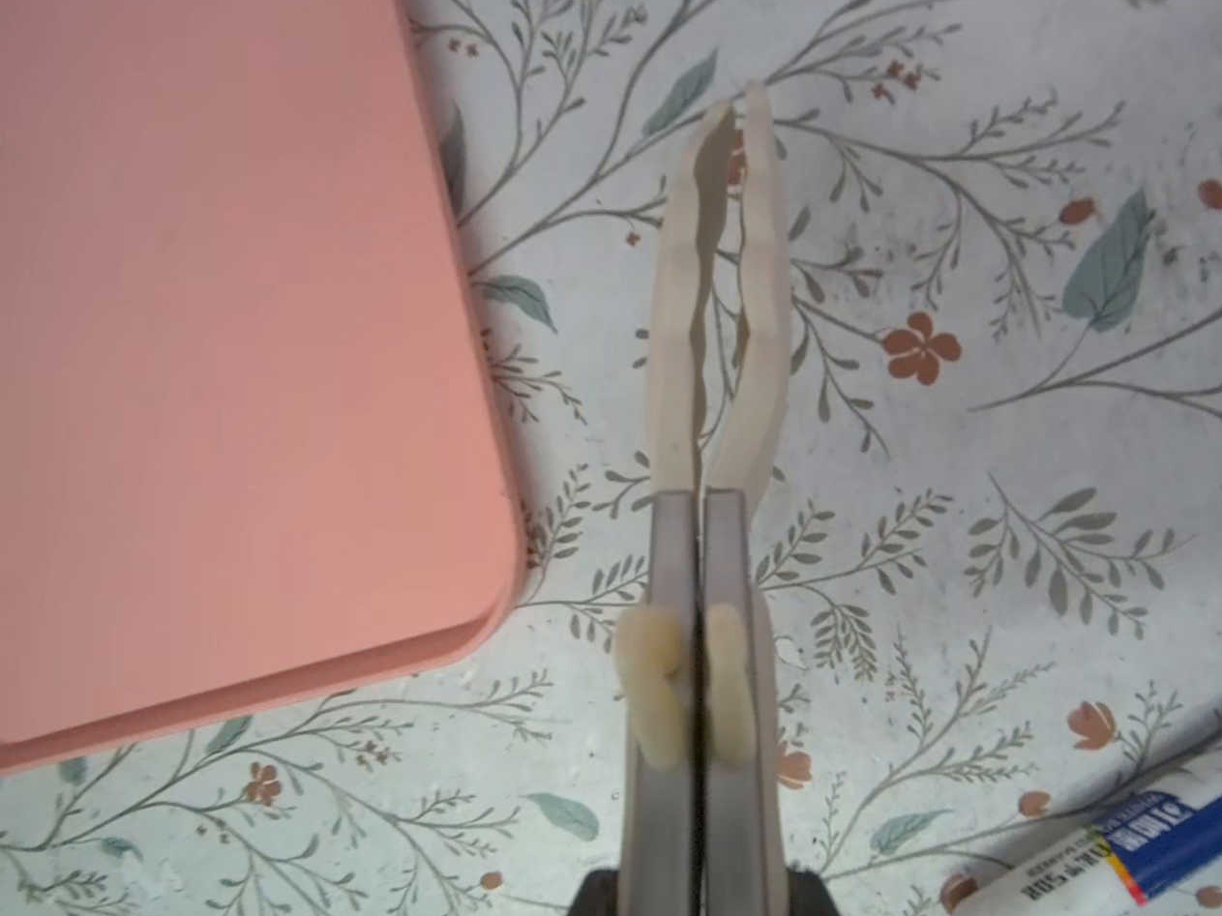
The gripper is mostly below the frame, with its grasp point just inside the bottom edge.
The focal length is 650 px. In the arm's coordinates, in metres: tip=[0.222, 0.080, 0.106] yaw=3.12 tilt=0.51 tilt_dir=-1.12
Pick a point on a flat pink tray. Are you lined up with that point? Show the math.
Flat pink tray: pixel (134, 326)
Where the gripper would land: (699, 910)
Gap right in the picture: about -0.230 m
Gap up in the picture: about 0.120 m
Picture right, in the arm's axes = (cos(yaw), sin(yaw)) = (cos(3.12), sin(3.12)) = (-1.000, 0.022)
Picture up, in the arm's axes = (-sin(yaw), cos(yaw)) = (-0.022, -1.000)
Move = gap right * picture right + gap up * picture up = -0.230 * (-1.000, 0.022) + 0.120 * (-0.022, -1.000) = (0.227, -0.125) m
Goal = tip + move = (0.222, 0.080) + (0.227, -0.125) = (0.449, -0.045) m
Distance to move = sqrt(0.227^2 + (-0.125)^2) = 0.259 m
Lined up (within 0.02 m)? 0.259 >= 0.02, so no
